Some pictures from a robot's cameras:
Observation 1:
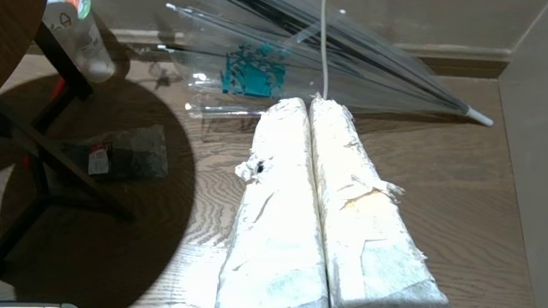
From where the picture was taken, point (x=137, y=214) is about 0.759m away.
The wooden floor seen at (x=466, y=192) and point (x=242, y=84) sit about 0.424m from each other.
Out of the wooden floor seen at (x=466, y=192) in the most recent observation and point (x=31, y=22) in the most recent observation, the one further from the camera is the wooden floor seen at (x=466, y=192) in the most recent observation.
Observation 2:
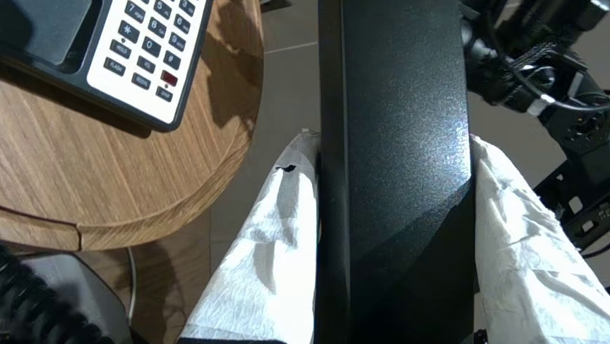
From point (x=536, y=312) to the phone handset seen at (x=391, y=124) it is 0.046m.
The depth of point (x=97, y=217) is 0.337m.
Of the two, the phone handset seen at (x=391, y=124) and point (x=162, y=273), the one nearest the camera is the phone handset seen at (x=391, y=124).
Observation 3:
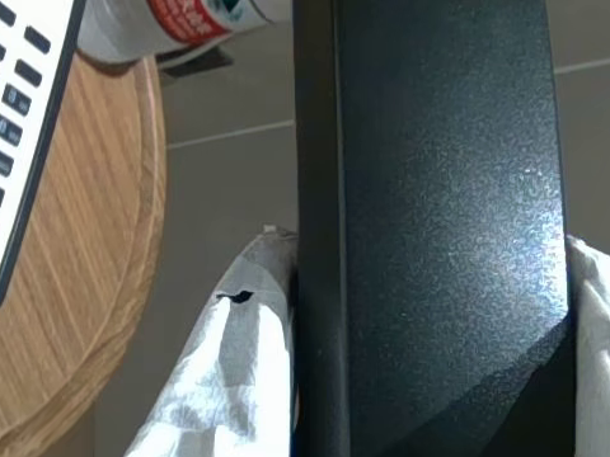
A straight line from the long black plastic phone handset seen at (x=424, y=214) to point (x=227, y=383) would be 0.030m long.
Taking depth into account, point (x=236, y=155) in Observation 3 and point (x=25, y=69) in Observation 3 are 0.862m apart.
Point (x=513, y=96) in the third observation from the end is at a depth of 0.788m.
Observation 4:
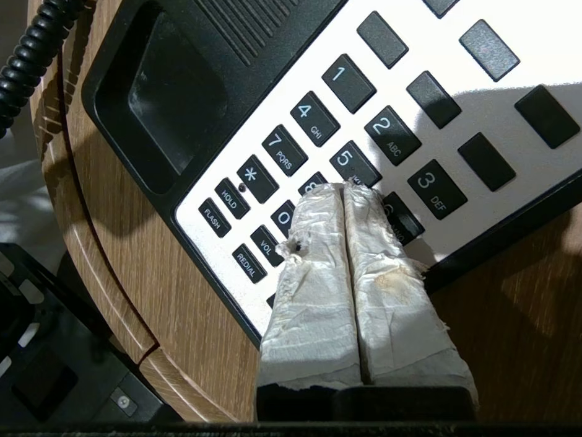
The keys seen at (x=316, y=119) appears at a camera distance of 0.121m.
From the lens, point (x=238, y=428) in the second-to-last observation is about 0.078m away.
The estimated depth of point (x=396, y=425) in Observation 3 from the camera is 0.091m.
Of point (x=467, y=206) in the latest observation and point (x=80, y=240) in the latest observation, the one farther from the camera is point (x=80, y=240) in the latest observation.
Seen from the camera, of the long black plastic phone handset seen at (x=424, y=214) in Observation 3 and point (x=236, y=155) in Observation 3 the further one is point (x=236, y=155) in Observation 3.
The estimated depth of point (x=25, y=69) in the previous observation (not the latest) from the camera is 0.392m.
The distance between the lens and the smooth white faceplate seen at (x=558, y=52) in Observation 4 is 0.088m.
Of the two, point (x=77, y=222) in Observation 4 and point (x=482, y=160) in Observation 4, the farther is point (x=77, y=222) in Observation 4.
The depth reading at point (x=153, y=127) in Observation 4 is 0.174m.
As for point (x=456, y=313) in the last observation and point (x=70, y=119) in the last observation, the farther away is point (x=70, y=119) in the last observation.
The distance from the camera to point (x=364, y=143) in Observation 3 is 0.096m.
